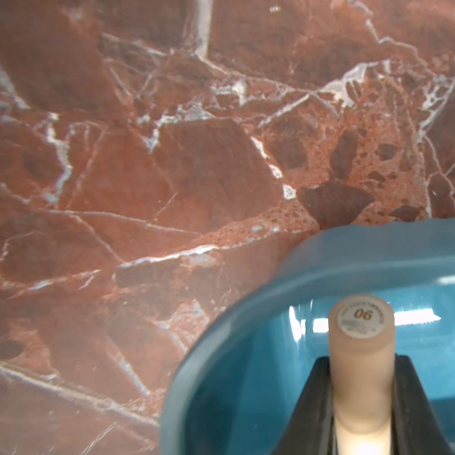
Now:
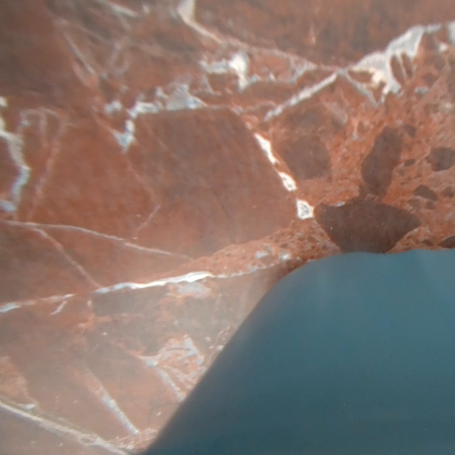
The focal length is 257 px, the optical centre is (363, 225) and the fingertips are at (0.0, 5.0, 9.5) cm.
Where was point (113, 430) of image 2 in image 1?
[127, 393]
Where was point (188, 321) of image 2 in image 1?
[196, 287]
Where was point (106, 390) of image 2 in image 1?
[123, 355]
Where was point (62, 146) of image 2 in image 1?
[100, 149]
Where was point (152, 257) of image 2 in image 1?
[169, 235]
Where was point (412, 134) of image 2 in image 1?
[364, 135]
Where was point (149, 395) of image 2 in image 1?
[161, 357]
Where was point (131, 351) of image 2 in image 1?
[147, 317]
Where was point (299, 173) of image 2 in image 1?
[284, 165]
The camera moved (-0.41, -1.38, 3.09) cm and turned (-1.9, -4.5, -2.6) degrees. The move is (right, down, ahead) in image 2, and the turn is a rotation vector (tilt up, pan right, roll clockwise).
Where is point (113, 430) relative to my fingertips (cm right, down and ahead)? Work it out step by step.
Match in image 1: (127, 393)
Lens distortion: small
With the camera's turn undone = (127, 393) rotated by (1.9, 4.5, 2.6) degrees = (159, 361)
Parallax in y = 361 - 430 = -69 px
Pixels from centre = 361 - 225 = 136 px
Depth = (focal length · move down - pixels from centre · move ahead) / parallax = (257 · (-1.38) - 136 · 3.09) / (-69) = (-354.66 - 420.24) / (-69) = -774.9 / (-69) = 11.2 cm
Right of the camera ≈ -11.0 cm
Down from the camera ≈ 8.4 cm
From the fingertips = (right, down, depth) - fingertips = (-11.0, 8.4, 11.2) - (0.0, 5.0, 9.5) = (-11.0, 3.4, 1.7) cm
Between the fingers? no
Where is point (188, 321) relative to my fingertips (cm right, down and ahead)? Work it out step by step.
Match in image 1: (196, 287)
Lens distortion: small
With the camera's turn undone = (196, 287) rotated by (1.9, 4.5, 2.6) degrees = (222, 269)
Parallax in y = 269 - 321 = -52 px
Pixels from centre = 269 - 225 = 44 px
Depth = (focal length · move down - pixels from centre · move ahead) / parallax = (257 · (-1.38) - 44 · 3.09) / (-52) = (-354.66 - 135.96) / (-52) = -490.62 / (-52) = 9.4 cm
Right of the camera ≈ -6.5 cm
Down from the camera ≈ 3.3 cm
From the fingertips = (right, down, depth) - fingertips = (-6.5, 3.3, 9.4) - (0.0, 5.0, 9.5) = (-6.5, -1.7, -0.1) cm
Between the fingers? no
